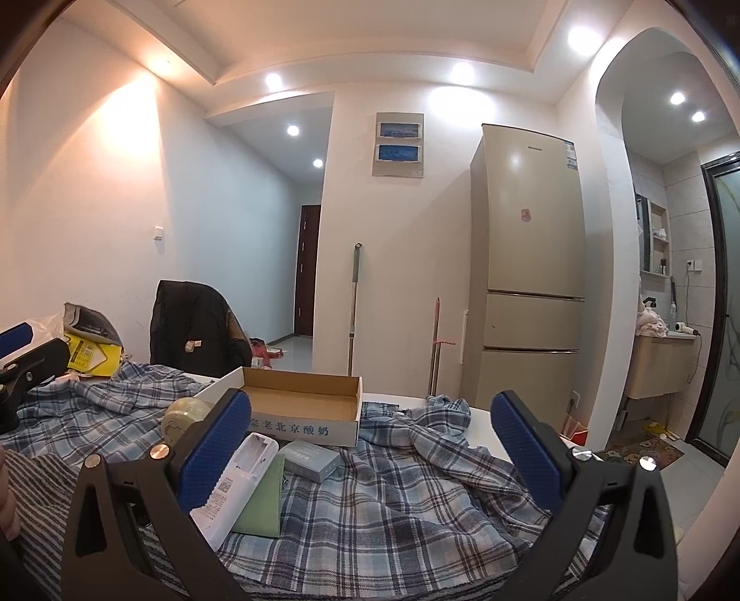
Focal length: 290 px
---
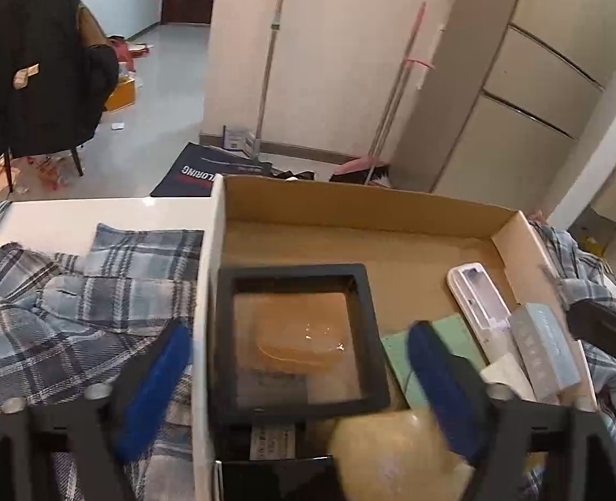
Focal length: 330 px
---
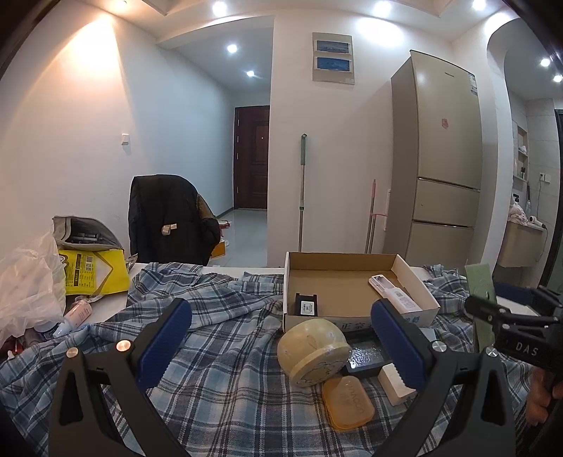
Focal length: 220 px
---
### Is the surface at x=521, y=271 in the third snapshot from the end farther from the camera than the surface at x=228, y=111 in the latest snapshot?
no

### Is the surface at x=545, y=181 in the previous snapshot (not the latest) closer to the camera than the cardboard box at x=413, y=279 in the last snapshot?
no

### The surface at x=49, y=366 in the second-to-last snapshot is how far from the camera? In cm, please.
12.4

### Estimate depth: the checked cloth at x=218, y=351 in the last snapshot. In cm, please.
23.9

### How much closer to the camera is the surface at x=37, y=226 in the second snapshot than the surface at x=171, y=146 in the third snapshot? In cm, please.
196.1

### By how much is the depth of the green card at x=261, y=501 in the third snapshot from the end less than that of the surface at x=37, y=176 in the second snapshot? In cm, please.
91.0

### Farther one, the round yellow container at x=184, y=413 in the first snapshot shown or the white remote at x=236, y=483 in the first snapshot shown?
round yellow container

